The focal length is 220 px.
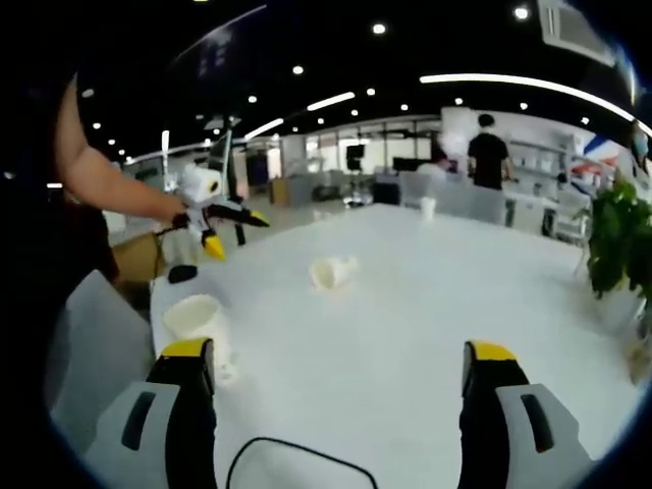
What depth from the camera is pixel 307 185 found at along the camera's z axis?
5.51m

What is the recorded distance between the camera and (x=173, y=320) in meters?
0.19

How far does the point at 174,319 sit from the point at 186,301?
31mm

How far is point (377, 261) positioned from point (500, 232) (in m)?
0.62

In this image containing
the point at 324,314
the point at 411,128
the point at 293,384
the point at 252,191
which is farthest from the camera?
the point at 252,191

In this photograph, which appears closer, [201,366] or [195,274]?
[201,366]

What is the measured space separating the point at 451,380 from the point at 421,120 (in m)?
5.95

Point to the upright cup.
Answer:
(197, 321)

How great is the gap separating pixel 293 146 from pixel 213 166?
540.3 cm

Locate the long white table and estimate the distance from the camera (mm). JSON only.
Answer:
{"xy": [406, 306], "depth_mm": 367}

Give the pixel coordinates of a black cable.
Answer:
[306, 449]

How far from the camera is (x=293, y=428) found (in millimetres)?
168

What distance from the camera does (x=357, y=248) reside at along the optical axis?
639 mm

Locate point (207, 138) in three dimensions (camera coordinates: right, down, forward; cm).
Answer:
(-368.1, -311.8, 476.7)

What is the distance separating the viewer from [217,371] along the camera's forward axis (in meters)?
0.20

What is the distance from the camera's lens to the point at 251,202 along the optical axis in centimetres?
569.0

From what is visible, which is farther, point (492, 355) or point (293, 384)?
point (293, 384)

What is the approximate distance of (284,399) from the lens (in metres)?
0.20

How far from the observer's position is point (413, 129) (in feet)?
15.83

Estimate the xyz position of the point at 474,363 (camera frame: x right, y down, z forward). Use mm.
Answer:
(63, 53, 74)
